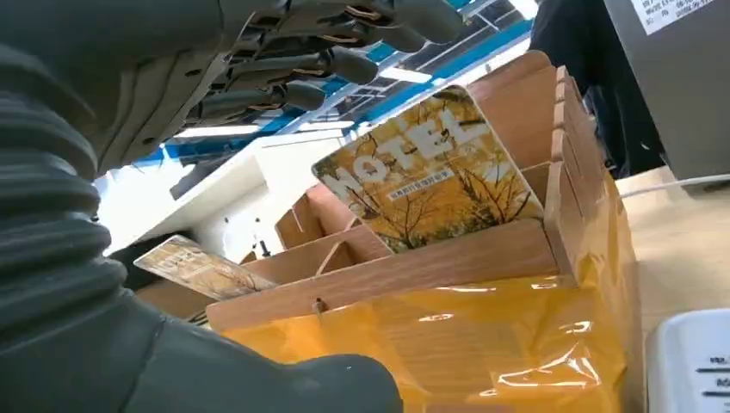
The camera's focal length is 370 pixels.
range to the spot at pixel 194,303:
101.4 centimetres
